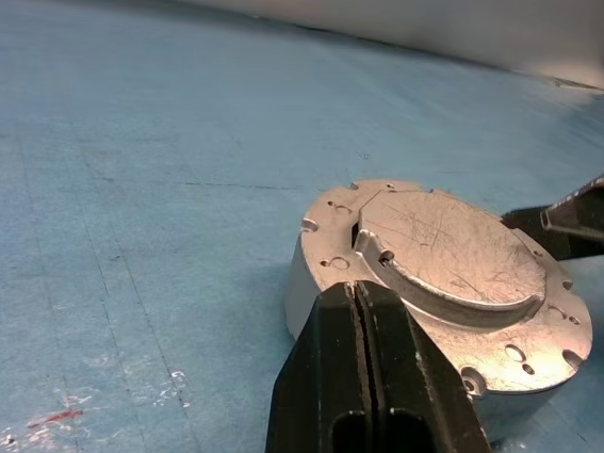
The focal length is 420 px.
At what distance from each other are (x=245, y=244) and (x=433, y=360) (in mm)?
108

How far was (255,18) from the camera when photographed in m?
0.476

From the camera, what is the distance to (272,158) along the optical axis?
22.9cm

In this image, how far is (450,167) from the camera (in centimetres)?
28.3

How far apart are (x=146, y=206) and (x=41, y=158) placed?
51mm

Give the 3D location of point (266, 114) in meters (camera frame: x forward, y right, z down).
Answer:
(0.275, -0.023, -0.072)

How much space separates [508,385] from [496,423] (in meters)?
0.017

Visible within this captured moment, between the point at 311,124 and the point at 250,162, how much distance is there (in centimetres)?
7.8

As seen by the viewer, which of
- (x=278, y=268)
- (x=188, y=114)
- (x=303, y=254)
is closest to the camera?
(x=303, y=254)

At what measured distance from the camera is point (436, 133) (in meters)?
0.332

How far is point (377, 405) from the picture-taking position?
0.200 feet

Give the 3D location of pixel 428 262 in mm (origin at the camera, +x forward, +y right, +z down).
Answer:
(122, 37, 11)

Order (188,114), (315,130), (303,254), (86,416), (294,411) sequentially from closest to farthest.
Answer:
1. (294,411)
2. (86,416)
3. (303,254)
4. (188,114)
5. (315,130)

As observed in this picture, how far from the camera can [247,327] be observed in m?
0.134

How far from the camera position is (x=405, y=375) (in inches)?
2.55

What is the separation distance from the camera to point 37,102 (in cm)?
21.0

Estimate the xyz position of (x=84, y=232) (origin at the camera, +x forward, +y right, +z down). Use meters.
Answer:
(0.149, -0.076, 0.002)

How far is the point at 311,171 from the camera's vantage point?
0.753ft

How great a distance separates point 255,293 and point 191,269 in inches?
0.95

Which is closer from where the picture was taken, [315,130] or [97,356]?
[97,356]

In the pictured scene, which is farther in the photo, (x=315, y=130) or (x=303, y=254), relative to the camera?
(x=315, y=130)

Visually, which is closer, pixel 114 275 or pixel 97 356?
pixel 97 356

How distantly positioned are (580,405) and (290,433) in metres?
0.133
